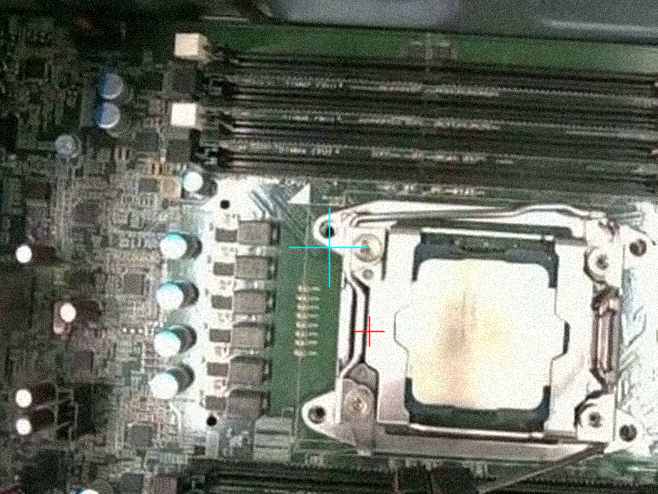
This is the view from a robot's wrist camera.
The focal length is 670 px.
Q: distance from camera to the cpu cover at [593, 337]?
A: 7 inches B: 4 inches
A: A
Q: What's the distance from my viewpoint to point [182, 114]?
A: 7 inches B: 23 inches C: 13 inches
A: A
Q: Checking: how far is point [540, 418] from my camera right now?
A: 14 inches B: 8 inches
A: B
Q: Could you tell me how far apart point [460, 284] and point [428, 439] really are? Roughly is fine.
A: 2 inches
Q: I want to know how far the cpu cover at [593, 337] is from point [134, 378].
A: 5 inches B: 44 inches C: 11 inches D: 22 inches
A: A
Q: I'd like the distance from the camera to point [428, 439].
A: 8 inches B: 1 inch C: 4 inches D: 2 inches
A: A
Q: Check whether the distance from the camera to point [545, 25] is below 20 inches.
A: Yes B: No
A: A
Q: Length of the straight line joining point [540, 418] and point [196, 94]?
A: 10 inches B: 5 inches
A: B
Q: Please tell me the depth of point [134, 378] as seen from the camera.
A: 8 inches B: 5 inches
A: A
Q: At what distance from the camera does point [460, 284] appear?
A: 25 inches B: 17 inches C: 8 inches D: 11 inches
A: C
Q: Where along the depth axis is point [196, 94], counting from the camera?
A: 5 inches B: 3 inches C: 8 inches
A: C
